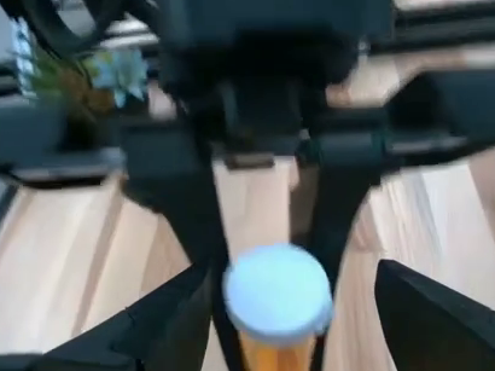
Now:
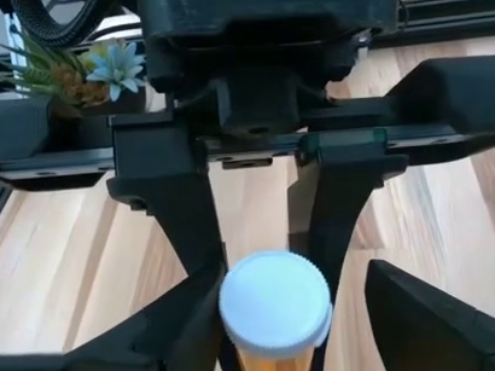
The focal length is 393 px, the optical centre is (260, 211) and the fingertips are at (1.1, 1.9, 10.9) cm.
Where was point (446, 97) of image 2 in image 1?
[440, 103]
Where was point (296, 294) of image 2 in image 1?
[297, 284]
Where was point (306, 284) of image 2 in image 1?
[306, 276]
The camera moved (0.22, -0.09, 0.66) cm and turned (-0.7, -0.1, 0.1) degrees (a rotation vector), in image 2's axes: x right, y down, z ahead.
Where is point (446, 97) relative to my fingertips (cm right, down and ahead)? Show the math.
In image 1: (440, 103)
Lens distortion: small
Corrected for the turn = (440, 103) rotated by (0.7, 0.1, -0.1) degrees = (441, 97)
Shift in x = 441 - 446 = -5 px, too small to triangulate
Estimated depth ≈ 11.6 cm
Right of the camera = (x - centre x) * depth / focal length = (446 - 260) * 11.6 / 393 = 5.5 cm
Down from the camera = (y - centre y) * depth / focal length = (97 - 211) * 11.6 / 393 = -3.4 cm
Offset = (right, down, depth) - fingertips = (5.5, -3.4, 11.6) - (1.1, 1.9, 10.9) = (4.4, -5.3, 0.7) cm
Is that point where the fingertips would close? no
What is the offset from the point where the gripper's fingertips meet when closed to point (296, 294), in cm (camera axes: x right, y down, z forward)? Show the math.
In image 1: (297, 284)
Lens distortion: small, but the shift is too small to rely on once the turn is undone
Estimated depth ≈ 9.2 cm
Right of the camera = (x - centre x) * depth / focal length = (296 - 260) * 9.2 / 393 = 0.8 cm
Down from the camera = (y - centre y) * depth / focal length = (294 - 211) * 9.2 / 393 = 1.9 cm
Offset = (right, down, depth) - fingertips = (0.8, 1.9, 9.2) - (1.1, 1.9, 10.9) = (-0.3, 0.0, -1.7) cm
Is that point where the fingertips would close? yes
